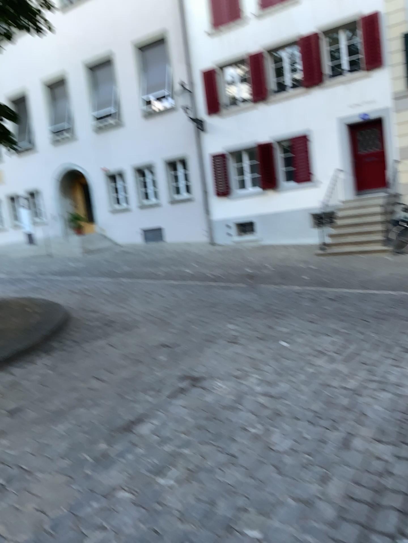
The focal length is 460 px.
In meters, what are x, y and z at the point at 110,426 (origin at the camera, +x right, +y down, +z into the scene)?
(-0.59, 1.02, 2.89)

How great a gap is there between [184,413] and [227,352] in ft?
4.53

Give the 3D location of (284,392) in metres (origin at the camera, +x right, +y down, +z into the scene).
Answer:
(0.59, 0.92, 3.30)

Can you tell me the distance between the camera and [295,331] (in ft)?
16.3

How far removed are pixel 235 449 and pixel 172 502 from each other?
21.5 inches

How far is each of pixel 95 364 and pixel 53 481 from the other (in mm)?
1867

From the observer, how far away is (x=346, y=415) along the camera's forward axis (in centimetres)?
287

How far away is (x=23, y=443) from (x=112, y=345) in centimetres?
201

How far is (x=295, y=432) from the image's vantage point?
2.68 meters

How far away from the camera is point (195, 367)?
3.97 metres

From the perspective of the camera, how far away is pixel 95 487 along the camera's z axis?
7.32 ft

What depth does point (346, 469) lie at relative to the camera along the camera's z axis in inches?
89.4

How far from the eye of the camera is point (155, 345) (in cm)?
469

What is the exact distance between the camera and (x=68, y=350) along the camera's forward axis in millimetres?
4688

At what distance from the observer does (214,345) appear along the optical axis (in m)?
4.59

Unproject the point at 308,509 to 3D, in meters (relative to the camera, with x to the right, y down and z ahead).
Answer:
(0.46, 1.06, 1.98)

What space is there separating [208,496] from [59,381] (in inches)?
80.9
